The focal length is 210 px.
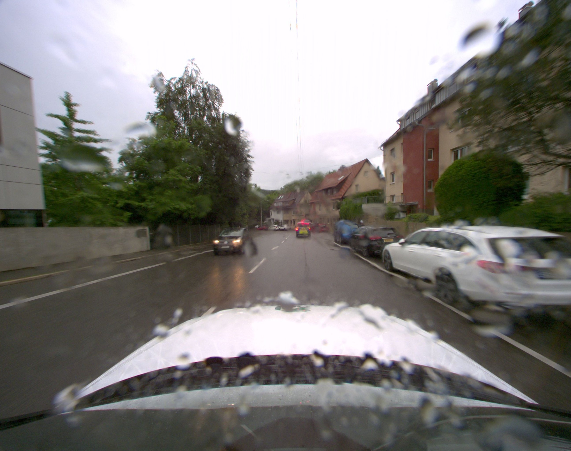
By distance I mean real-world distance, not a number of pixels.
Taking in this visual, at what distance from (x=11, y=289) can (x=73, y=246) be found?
14.2 ft

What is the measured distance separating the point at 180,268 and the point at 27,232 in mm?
5372

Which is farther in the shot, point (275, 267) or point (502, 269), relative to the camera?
point (275, 267)

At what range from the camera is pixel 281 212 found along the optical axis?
65899 millimetres

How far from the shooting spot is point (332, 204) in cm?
4020

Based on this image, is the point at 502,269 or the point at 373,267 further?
the point at 373,267

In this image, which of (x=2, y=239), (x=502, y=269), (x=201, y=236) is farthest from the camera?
(x=201, y=236)

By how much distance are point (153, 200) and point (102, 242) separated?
16.6 ft

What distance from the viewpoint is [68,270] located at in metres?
7.29

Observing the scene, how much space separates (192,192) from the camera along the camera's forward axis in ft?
57.8

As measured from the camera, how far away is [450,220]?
9.16 m

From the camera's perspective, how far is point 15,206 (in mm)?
8439

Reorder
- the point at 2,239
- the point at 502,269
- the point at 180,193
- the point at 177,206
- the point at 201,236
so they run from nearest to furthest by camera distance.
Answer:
the point at 502,269, the point at 2,239, the point at 177,206, the point at 180,193, the point at 201,236

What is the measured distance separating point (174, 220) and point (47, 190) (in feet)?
22.4

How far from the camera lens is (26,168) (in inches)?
348

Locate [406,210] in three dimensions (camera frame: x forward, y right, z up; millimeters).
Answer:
(20765, 11362, 1283)

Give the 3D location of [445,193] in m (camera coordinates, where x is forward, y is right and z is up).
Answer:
(8.98, 6.58, 1.28)

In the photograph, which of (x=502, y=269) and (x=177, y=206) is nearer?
(x=502, y=269)

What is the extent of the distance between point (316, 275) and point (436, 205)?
7.09 m

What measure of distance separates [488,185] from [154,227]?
1730 cm

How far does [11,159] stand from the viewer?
8.39m

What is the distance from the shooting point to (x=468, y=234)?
12.9 ft

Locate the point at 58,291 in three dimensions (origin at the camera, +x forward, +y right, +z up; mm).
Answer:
(5135, -5542, -1592)
